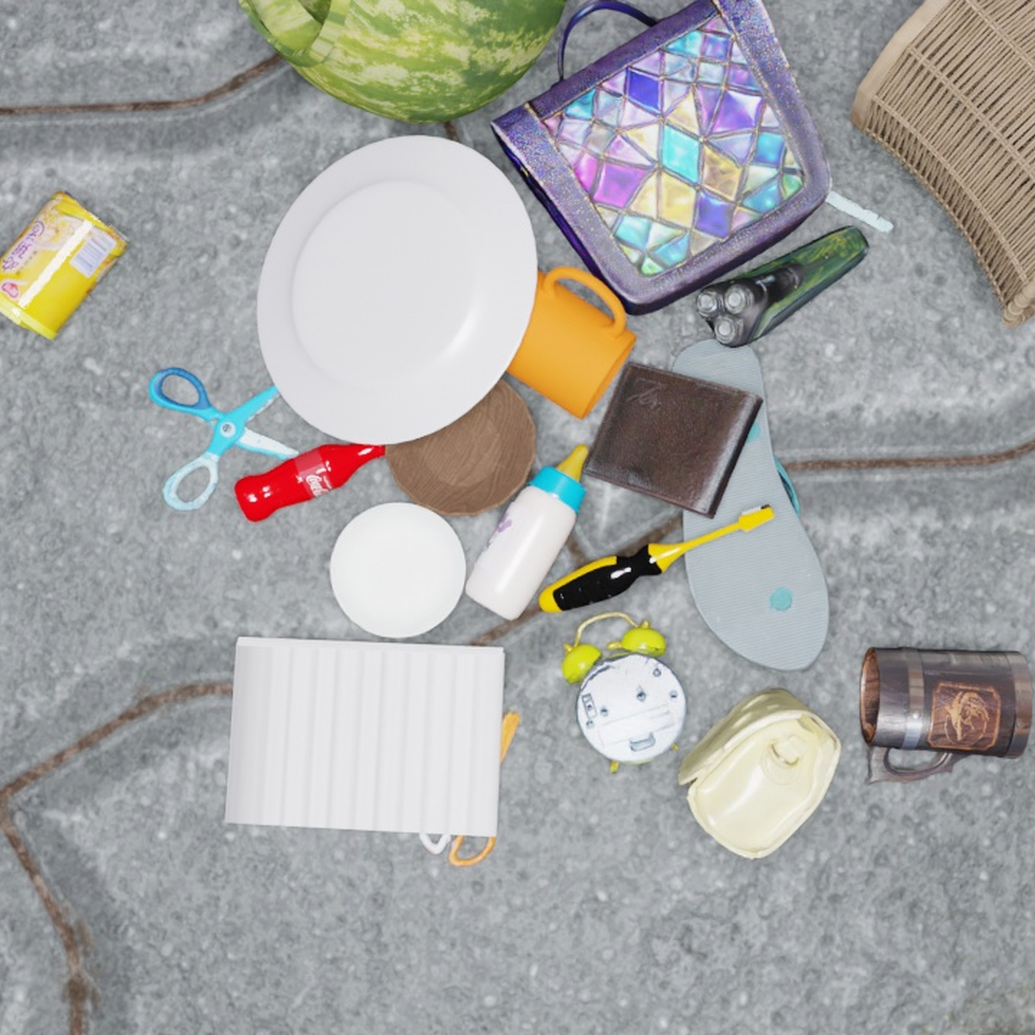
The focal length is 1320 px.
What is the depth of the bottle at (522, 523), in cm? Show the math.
Edge pixels: (585, 445), (486, 609)
True size across the view: about 14.7 cm
Size in pixels = sqrt((585 - 486)^2 + (609 - 445)^2) = 192 px
Distance = focal length * true size / size in pixels = 1320 * 14.7 / 192 = 101.1 cm
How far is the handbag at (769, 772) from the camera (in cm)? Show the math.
Edge pixels: (813, 711), (704, 831)
True size across the view: about 11.8 cm
Size in pixels = sqrt((813 - 704)^2 + (831 - 711)^2) = 162 px
Distance = focal length * true size / size in pixels = 1320 * 11.8 / 162 = 96.1 cm
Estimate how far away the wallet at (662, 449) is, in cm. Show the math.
Edge pixels: (604, 413), (738, 459)
True size across the view: about 10.7 cm
Size in pixels = sqrt((738 - 604)^2 + (459 - 413)^2) = 142 px
Distance = focal length * true size / size in pixels = 1320 * 10.7 / 142 = 99.5 cm
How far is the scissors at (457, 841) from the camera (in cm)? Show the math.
Edge pixels: (520, 715), (427, 849)
True size across the view: about 12.6 cm
Size in pixels = sqrt((520 - 427)^2 + (849 - 715)^2) = 163 px
Distance = focal length * true size / size in pixels = 1320 * 12.6 / 163 = 102.0 cm
